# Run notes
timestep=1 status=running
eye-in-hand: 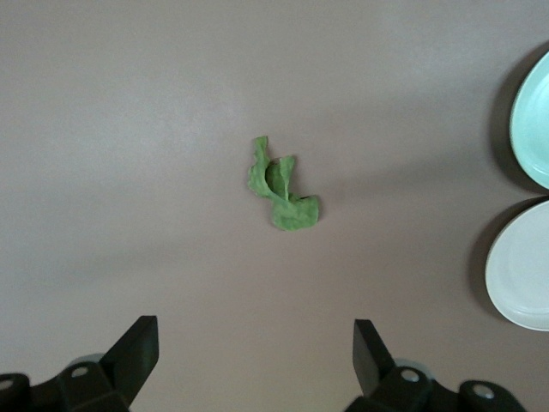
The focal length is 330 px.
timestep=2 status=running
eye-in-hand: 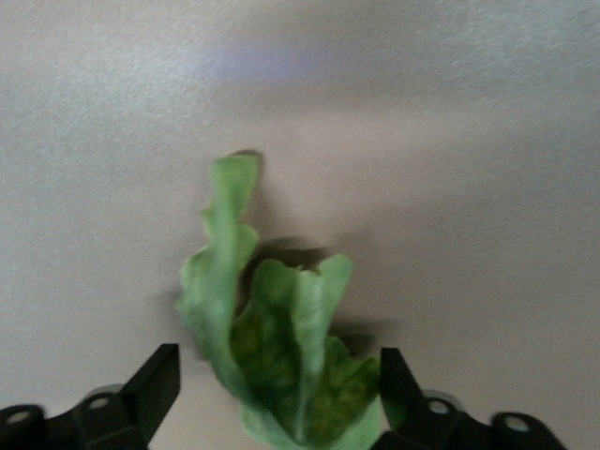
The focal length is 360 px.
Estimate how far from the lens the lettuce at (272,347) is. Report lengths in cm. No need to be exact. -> 12cm
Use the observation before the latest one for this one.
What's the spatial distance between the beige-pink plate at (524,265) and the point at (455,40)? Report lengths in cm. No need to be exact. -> 32cm
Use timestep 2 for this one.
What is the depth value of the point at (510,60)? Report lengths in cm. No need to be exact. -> 11cm
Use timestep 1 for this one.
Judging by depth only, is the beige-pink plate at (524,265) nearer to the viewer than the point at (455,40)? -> no
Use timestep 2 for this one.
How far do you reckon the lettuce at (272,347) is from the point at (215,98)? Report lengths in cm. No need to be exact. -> 9cm
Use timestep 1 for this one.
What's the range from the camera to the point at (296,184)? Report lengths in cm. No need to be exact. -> 45cm
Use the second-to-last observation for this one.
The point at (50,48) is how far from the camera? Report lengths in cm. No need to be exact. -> 41cm
